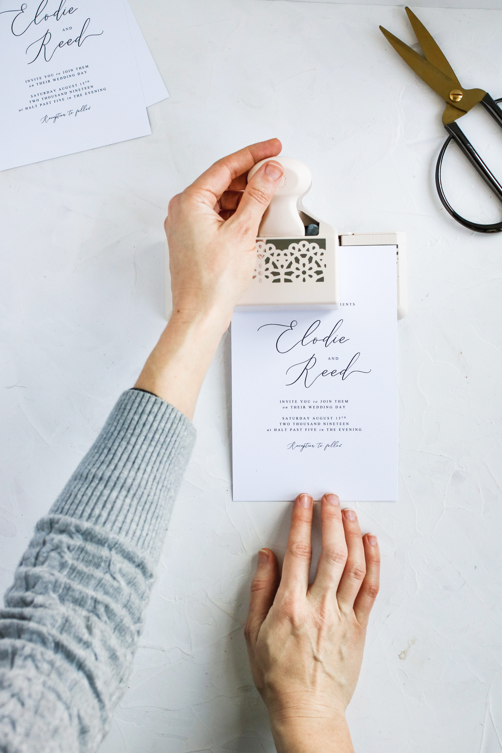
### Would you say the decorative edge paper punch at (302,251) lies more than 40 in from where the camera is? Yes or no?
No.

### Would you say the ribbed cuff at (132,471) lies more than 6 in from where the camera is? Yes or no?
Yes.

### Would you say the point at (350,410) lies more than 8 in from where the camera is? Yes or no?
Yes.

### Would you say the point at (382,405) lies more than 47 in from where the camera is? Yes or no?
No.

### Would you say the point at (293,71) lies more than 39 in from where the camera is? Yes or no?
No.

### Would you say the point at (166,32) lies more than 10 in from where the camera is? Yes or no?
Yes.

